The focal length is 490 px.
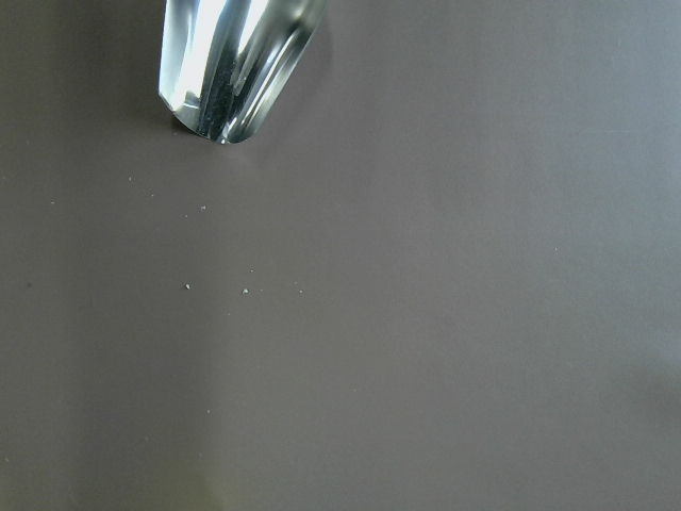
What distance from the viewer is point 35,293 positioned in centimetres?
33.5

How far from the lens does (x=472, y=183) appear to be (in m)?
0.35

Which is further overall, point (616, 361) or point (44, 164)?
point (616, 361)

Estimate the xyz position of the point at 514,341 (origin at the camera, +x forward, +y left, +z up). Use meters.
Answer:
(0.352, -0.123, -0.062)

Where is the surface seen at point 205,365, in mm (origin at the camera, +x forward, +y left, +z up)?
(341, 94, -77)

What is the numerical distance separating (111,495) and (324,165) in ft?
0.89

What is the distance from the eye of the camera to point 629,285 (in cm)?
35.5

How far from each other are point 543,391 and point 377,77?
25.2 centimetres

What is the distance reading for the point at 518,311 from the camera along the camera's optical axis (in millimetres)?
351

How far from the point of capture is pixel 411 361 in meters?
0.35

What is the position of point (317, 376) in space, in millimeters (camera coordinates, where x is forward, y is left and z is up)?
(345, 17, -86)

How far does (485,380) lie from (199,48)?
0.30 meters

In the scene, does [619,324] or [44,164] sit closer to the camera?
[44,164]

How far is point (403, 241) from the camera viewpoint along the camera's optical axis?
13.64 inches

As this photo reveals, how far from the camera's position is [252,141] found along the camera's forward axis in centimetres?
34.0

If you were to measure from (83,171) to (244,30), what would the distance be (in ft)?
0.47

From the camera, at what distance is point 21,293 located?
334mm

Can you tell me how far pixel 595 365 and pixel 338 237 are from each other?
20.7 cm

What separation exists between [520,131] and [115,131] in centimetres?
28.2

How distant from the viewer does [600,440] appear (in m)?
0.36
